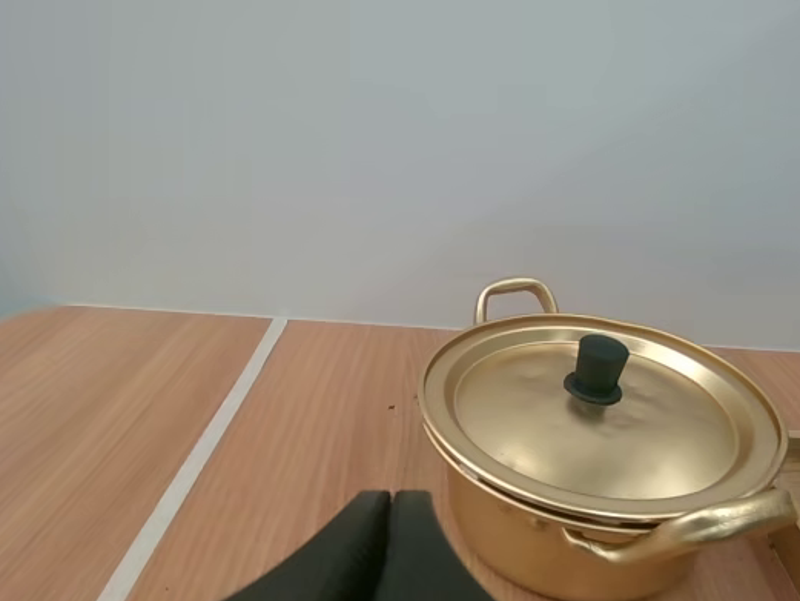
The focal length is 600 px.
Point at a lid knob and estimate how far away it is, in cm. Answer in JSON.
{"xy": [593, 383], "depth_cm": 27.5}
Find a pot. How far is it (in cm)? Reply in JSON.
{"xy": [610, 449], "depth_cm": 25.3}
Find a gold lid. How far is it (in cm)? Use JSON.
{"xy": [691, 438], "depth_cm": 26.3}
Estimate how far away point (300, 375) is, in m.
0.43
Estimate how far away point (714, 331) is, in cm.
49.3
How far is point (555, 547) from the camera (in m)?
0.24
